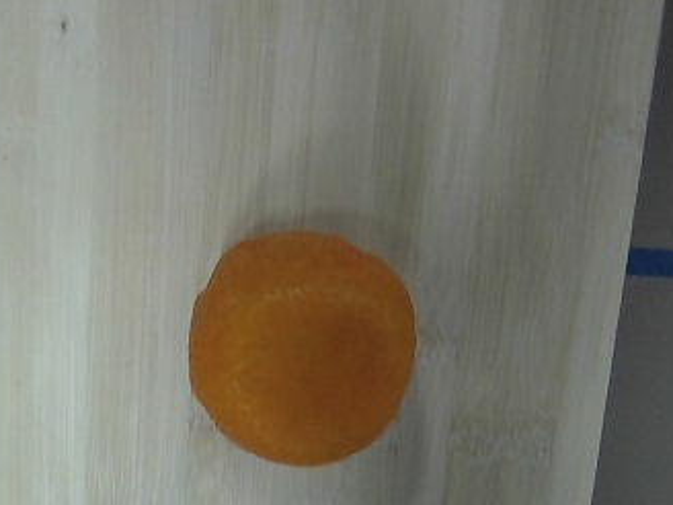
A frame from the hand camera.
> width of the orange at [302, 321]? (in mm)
63 millimetres.
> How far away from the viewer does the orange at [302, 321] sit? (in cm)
25.6 centimetres.
